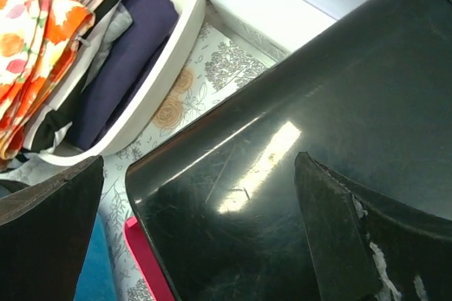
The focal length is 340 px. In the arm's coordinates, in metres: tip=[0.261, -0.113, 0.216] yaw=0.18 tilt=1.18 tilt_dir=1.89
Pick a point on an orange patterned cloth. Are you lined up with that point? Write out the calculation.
Orange patterned cloth: pixel (5, 22)
Going straight down, the gripper lands at: (212, 170)
Offset right in the picture ≈ -0.218 m
Offset up in the picture ≈ 0.155 m
Picture right, in the arm's axes = (cos(yaw), sin(yaw)) = (cos(0.18), sin(0.18)) = (0.984, 0.179)
Picture up, in the arm's axes = (-sin(yaw), cos(yaw)) = (-0.179, 0.984)
Move = offset right * picture right + offset up * picture up = -0.218 * (0.984, 0.179) + 0.155 * (-0.179, 0.984) = (-0.242, 0.113) m
Target = tip + move = (0.261, -0.113) + (-0.242, 0.113) = (0.019, 0.000) m
Length of the move = sqrt((-0.242)^2 + 0.113^2) = 0.267 m
Lined up (within 0.02 m)? 0.267 >= 0.02, so no
